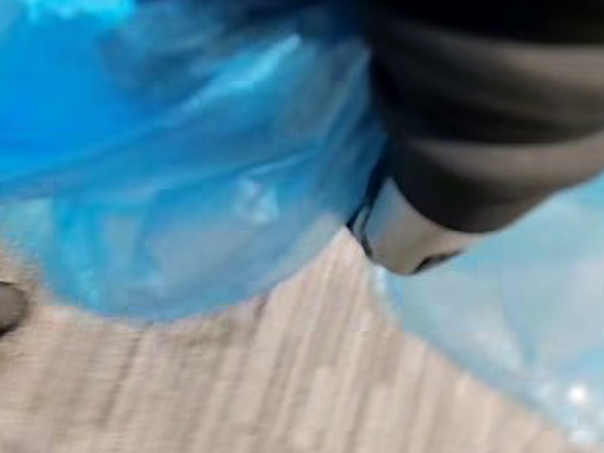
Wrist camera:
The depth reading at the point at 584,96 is 5 cm.
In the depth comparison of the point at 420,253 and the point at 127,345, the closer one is the point at 420,253.
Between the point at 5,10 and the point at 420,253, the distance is 8 cm.
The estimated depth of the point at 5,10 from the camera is 8 cm.
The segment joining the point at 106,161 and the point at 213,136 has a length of 2 cm.
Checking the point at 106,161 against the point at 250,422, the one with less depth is the point at 106,161.
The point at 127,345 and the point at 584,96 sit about 59 cm from each other.
